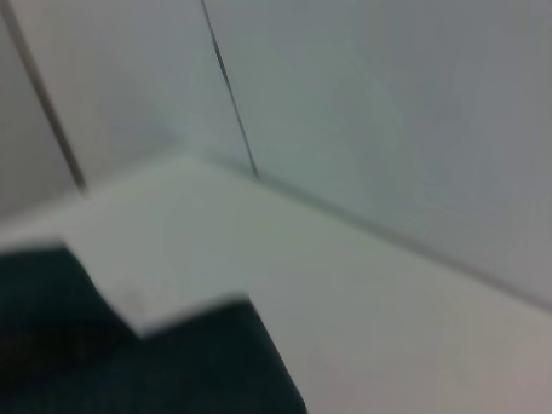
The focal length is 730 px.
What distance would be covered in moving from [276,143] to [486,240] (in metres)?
0.24

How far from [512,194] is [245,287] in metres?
0.21

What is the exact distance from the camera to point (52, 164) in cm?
147.3

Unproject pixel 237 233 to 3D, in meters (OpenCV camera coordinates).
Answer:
(-0.033, 0.022, 0.630)

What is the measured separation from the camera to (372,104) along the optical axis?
531 millimetres

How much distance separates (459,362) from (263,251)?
0.20m

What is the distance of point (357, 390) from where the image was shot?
0.44 metres

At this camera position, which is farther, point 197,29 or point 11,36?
point 11,36

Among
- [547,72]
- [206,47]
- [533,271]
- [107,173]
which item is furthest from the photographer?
[107,173]

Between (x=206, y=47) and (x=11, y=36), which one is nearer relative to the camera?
(x=206, y=47)

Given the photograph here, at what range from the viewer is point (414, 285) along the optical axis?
52.1 centimetres

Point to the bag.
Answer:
[64, 386]

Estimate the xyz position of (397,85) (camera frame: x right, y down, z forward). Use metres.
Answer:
(0.083, -0.083, 0.498)

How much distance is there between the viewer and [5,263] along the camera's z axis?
345 mm

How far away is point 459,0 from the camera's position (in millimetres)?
417

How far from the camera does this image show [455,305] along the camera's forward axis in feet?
1.62

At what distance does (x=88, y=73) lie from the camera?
1049 millimetres

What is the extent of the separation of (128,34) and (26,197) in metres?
0.75
